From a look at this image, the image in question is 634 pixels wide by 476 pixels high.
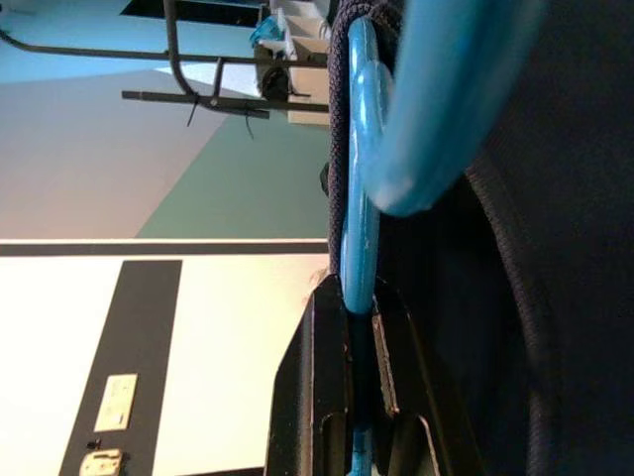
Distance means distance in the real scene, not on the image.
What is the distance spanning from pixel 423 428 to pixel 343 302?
2.7 cm

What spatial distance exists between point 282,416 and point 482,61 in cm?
6.0

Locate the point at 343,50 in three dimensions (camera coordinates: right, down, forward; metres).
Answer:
(0.006, -0.042, 0.094)

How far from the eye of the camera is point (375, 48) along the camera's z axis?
0.08 m

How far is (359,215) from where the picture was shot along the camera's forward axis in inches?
2.89

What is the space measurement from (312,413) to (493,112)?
5.1 cm

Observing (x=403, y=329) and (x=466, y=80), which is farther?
(x=403, y=329)

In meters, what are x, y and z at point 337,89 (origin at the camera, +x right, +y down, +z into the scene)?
(0.005, -0.034, 0.097)

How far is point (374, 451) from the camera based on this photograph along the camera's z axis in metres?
0.08

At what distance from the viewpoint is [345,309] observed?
7.9 centimetres

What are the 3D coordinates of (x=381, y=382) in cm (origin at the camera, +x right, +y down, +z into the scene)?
(1.1, 2.7, 6.9)

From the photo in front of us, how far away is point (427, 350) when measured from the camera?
0.07 meters

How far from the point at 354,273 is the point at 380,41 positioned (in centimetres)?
4.9

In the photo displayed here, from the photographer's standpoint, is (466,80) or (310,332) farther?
(310,332)

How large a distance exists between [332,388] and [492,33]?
5.6 centimetres

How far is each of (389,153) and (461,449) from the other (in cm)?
4.6

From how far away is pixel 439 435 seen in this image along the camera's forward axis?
6.1 cm

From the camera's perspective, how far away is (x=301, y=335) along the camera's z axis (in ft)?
0.25

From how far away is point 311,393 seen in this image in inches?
2.49

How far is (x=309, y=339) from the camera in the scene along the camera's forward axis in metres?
0.07

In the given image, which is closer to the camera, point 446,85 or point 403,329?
point 446,85
